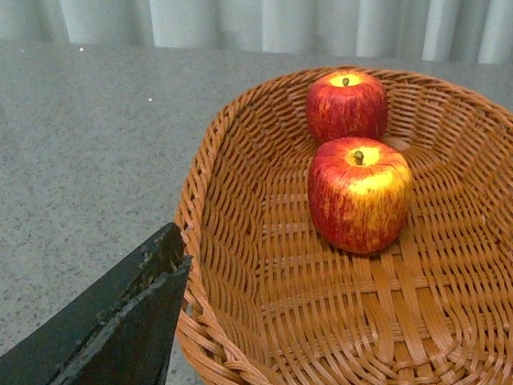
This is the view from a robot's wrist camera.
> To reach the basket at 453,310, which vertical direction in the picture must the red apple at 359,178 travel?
down
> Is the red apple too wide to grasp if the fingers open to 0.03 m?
yes
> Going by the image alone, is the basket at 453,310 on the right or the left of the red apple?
right
